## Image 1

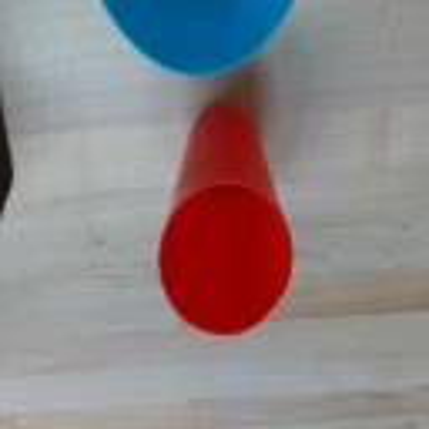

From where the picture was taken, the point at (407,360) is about 0.37 m away.
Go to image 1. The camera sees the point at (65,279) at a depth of 0.33 m.
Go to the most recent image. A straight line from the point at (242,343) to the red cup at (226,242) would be 0.12 m long.
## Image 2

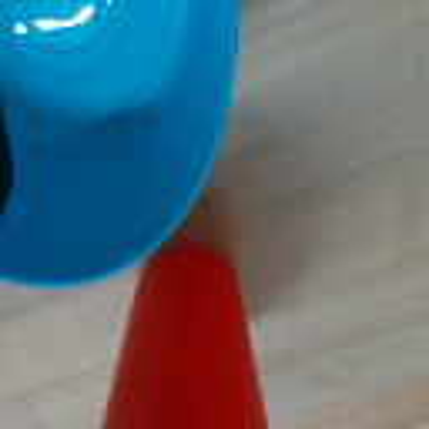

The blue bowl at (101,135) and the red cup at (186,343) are 0.06 m apart.
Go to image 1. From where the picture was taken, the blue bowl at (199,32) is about 0.23 m away.
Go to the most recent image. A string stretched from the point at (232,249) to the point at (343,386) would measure 0.10 m.
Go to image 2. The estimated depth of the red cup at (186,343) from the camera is 0.13 m.
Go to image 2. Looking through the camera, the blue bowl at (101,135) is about 0.15 m away.
